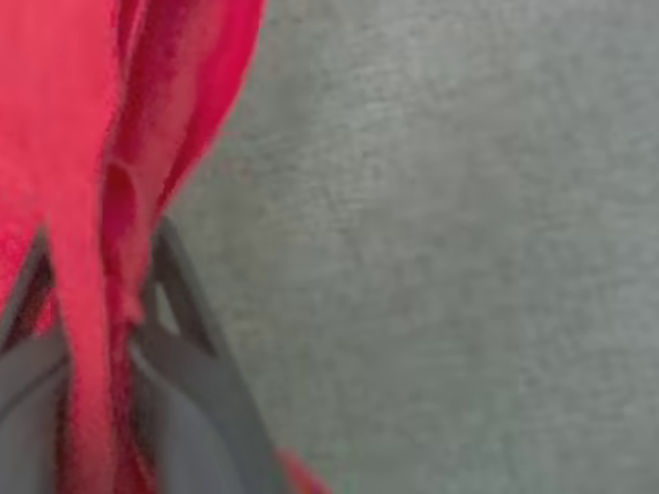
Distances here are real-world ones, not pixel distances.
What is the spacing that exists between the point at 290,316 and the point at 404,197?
3.2cm

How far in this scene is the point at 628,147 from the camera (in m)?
0.171

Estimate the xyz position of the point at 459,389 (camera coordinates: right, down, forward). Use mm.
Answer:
(23, 27, 167)

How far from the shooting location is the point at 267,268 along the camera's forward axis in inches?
6.46

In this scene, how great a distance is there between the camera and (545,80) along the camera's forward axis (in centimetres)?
17.1

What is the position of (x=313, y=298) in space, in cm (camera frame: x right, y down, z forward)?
(-0.3, 1.0, 16.5)

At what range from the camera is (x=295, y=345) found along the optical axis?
16.4 centimetres

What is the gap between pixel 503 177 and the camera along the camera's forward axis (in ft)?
0.555

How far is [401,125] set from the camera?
0.168 metres

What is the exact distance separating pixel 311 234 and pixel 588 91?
0.059 metres

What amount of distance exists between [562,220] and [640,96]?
0.028 metres

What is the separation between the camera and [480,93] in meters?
0.170

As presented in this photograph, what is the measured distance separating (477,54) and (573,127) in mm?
23

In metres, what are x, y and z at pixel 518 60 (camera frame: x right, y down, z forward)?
(0.036, -0.037, 0.171)

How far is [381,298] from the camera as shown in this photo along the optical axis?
166 millimetres

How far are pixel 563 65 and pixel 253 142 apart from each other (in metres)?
0.061

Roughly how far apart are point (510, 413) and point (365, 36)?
0.256 feet

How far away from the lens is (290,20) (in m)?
0.167
